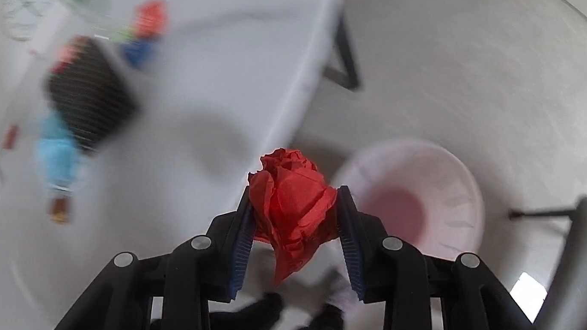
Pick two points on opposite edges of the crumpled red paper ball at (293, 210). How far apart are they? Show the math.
True size ≈ 5.1 cm
Opposite edges: (267, 154), (314, 254)
Size in pixels = √((314 − 267)² + (254 − 154)²) = 110 px
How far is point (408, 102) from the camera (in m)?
0.99
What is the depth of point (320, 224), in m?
0.11
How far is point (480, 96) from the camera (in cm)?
90.0
